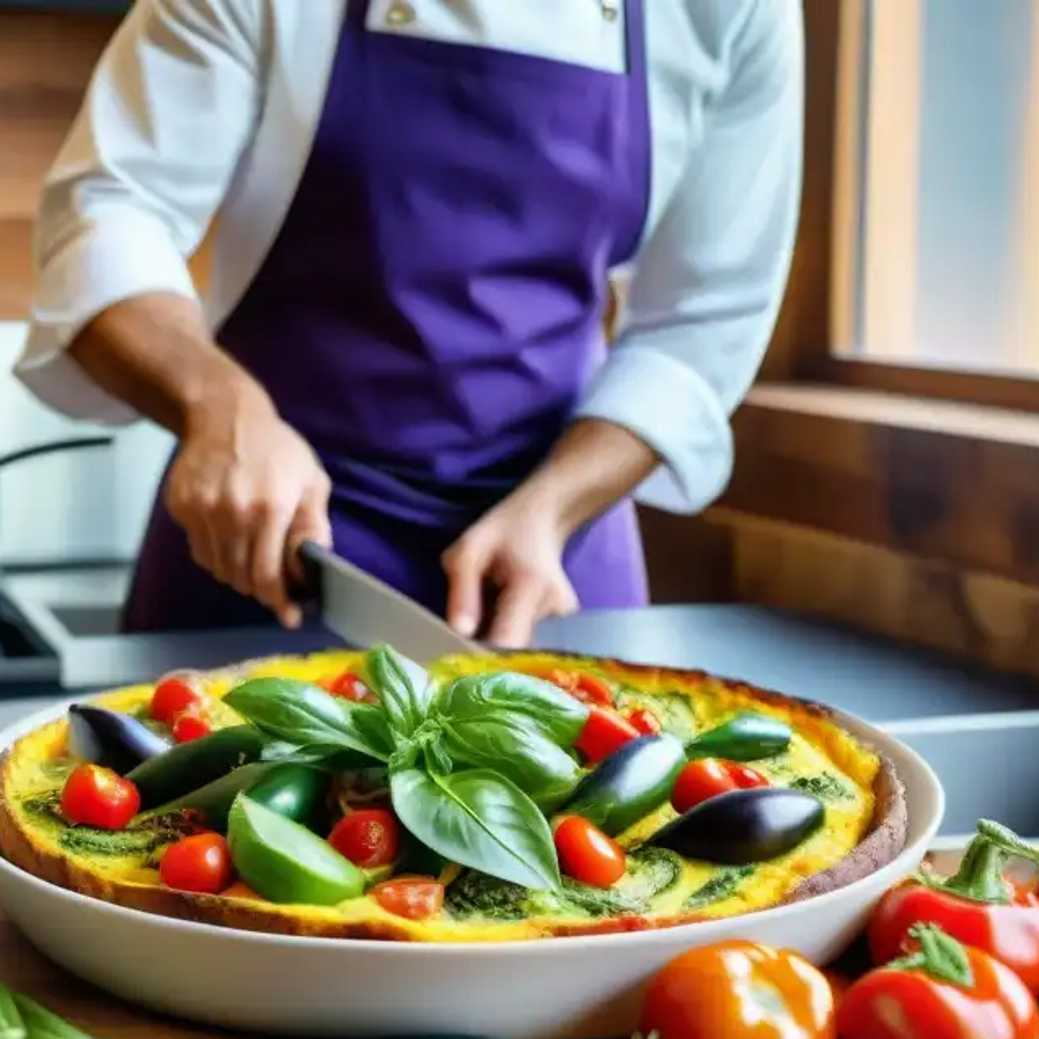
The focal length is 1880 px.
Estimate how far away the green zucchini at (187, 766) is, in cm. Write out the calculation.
Edges: (137, 790), (258, 731)
Real size: about 6.2 cm
Size in the image = sqrt((258 - 137)^2 + (790 - 731)^2) = 135 px
Depth = focal length * real size / size in the image = 1880 * 6.2 / 135 = 86.3 cm
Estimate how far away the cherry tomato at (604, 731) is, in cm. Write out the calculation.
Edges: (579, 754), (628, 719)
Real size: about 3.0 cm
Size in the image = sqrt((628 - 579)^2 + (754 - 719)^2) = 60 px
Depth = focal length * real size / size in the image = 1880 * 3.0 / 60 = 94.0 cm
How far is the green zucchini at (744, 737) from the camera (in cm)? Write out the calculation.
Edges: (687, 741), (790, 741)
Real size: about 5.2 cm
Size in the image = 790 - 687 = 103 px
Depth = focal length * real size / size in the image = 1880 * 5.2 / 103 = 94.9 cm
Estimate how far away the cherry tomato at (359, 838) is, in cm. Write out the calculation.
Edges: (327, 839), (400, 838)
Real size: about 3.1 cm
Size in the image = sqrt((400 - 327)^2 + (839 - 838)^2) = 73 px
Depth = focal length * real size / size in the image = 1880 * 3.1 / 73 = 79.8 cm
